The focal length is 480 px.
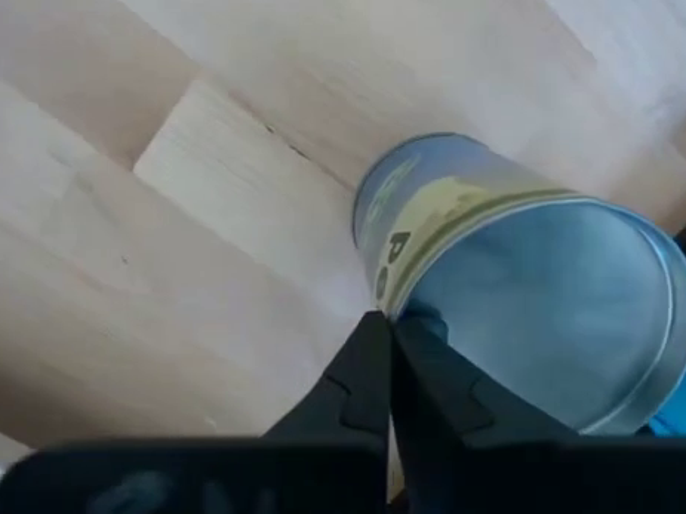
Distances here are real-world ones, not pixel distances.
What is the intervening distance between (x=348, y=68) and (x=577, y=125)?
0.290ft

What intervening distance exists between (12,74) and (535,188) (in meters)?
0.17

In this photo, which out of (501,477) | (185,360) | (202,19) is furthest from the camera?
(185,360)

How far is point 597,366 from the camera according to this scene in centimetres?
11.2

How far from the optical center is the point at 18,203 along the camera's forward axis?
177mm

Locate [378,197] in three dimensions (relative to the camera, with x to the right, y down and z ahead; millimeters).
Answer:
(11, -18, 150)

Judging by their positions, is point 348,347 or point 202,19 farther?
point 202,19

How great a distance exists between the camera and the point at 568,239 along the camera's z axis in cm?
10.6

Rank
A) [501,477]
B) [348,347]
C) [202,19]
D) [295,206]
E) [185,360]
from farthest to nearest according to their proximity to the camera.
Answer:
[185,360]
[295,206]
[202,19]
[348,347]
[501,477]

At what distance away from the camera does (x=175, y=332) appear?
201 mm

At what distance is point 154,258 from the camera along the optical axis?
18.9 centimetres

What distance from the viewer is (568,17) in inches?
6.51

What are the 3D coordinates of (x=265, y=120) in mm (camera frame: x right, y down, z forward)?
(-28, -49, 172)

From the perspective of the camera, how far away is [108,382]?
208 mm

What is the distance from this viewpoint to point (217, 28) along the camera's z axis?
16.0 centimetres

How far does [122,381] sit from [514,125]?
0.19 meters

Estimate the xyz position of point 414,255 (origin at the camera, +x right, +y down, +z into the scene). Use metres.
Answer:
(0.015, 0.000, 0.100)

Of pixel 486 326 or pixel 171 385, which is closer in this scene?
pixel 486 326

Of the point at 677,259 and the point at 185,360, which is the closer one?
the point at 677,259

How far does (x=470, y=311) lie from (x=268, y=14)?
0.12 metres

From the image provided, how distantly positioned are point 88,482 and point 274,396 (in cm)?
18.7

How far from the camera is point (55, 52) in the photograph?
16.0 cm

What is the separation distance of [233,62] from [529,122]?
0.11 meters
